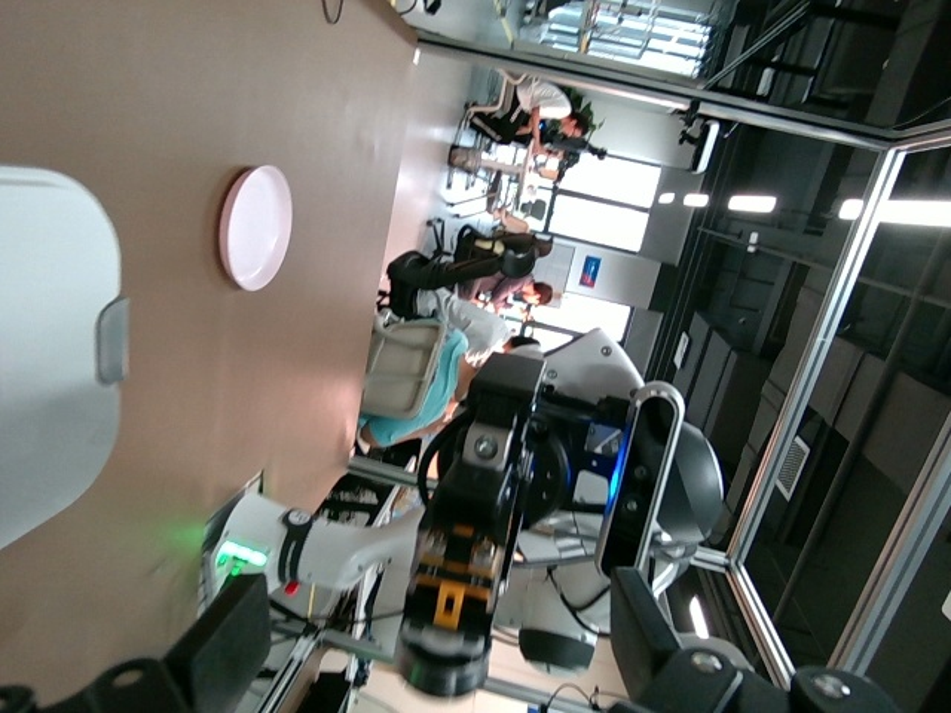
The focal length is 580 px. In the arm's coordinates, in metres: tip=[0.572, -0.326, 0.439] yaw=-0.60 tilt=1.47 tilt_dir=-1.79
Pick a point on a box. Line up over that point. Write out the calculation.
Box: at (52, 342)
Going straight down, the gripper lands: left of the picture
Error right in the picture ≈ 0.064 m
Error up in the picture ≈ -0.163 m
Picture right, in the arm's axes = (cos(yaw), sin(yaw)) = (cos(-0.60), sin(-0.60)) = (0.825, -0.565)
Picture up, in the arm's axes = (-sin(yaw), cos(yaw)) = (0.565, 0.825)
Move = error right × picture right + error up × picture up = 0.064 × (0.825, -0.565) + (-0.163) × (0.565, 0.825) = (-0.039, -0.171) m
Target = tip + move = (0.572, -0.326) + (-0.039, -0.171) = (0.533, -0.497) m
Length of the move = √((-0.039)² + (-0.171)²) = 0.175 m
Lined up to begin with (within 0.02 m)? 0.175 ≥ 0.02, so no
